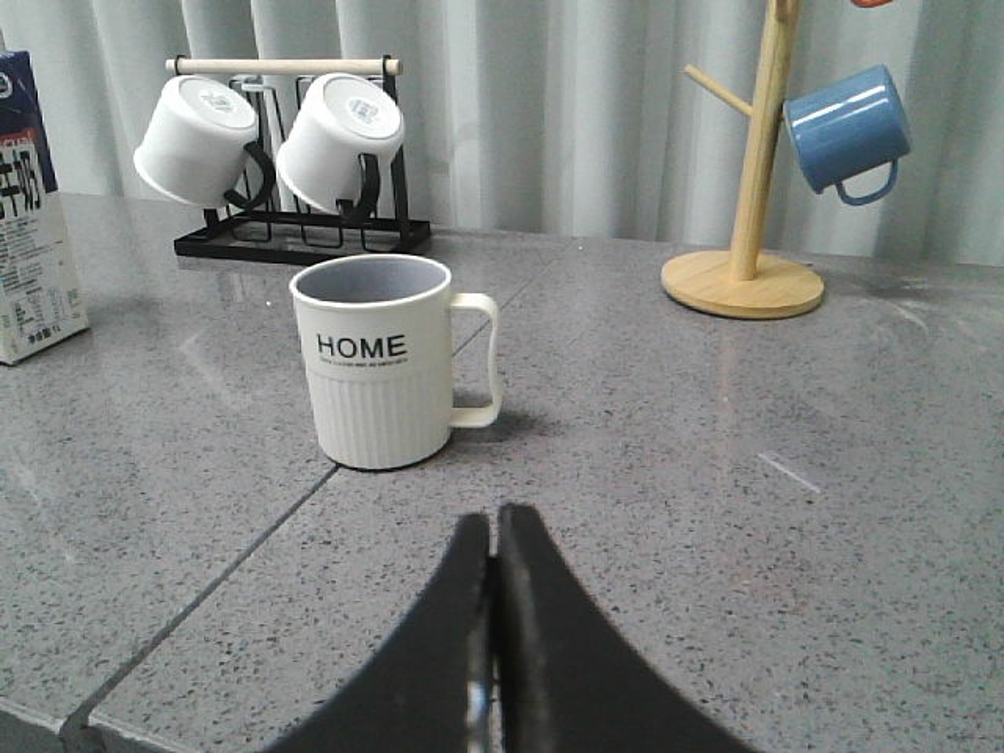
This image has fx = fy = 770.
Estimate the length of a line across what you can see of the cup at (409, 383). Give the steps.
Real size ≈ 11.4 cm
Endpoints: (385, 254), (423, 456)
Size in the image = sqrt((423 - 385)^2 + (456 - 254)^2) = 206 px
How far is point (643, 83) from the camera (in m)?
0.744
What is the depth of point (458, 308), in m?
0.405
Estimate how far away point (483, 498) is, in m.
0.387
